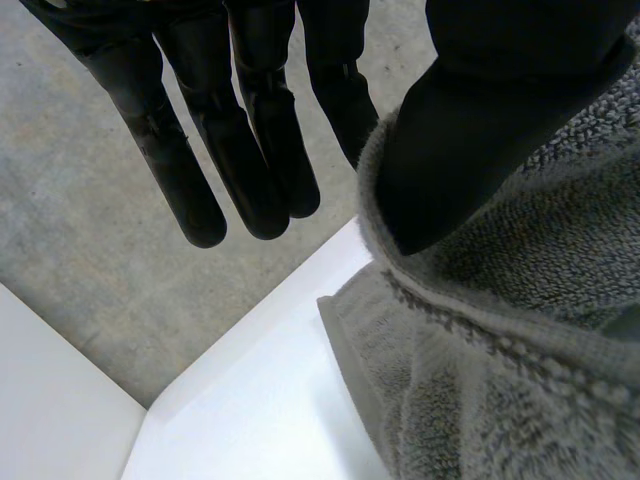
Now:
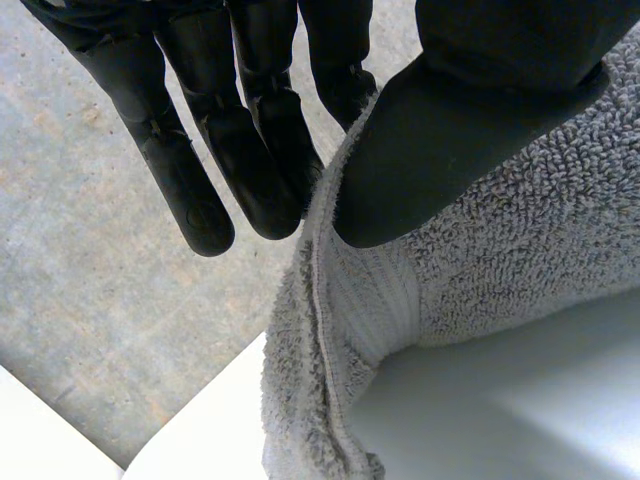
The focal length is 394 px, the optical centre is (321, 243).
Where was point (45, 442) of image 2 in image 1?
[76, 380]
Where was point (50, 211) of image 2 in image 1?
[72, 166]
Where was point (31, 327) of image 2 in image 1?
[58, 276]
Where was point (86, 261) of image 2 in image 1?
[107, 215]
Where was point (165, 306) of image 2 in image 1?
[182, 260]
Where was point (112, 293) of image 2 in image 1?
[132, 246]
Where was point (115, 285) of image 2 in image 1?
[135, 239]
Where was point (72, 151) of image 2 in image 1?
[91, 107]
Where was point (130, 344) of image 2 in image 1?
[150, 295]
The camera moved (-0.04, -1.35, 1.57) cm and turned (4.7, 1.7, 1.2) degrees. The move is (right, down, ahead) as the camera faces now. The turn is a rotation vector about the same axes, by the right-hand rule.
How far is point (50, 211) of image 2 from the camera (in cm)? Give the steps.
In image 1: (72, 166)
Lens distortion: small
Corrected for the turn = (72, 166) rotated by (-4.7, -1.7, -1.2) degrees = (57, 203)
Shift in y = 203 - 211 = -8 px, too small to triangulate
Depth ≈ 54.8 cm
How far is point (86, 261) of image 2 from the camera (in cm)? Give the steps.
In image 1: (107, 215)
Lens distortion: small
Corrected for the turn = (107, 215) rotated by (-4.7, -1.7, -1.2) degrees = (92, 252)
Shift in y = 252 - 261 = -9 px, too small to triangulate
Depth ≈ 56.1 cm
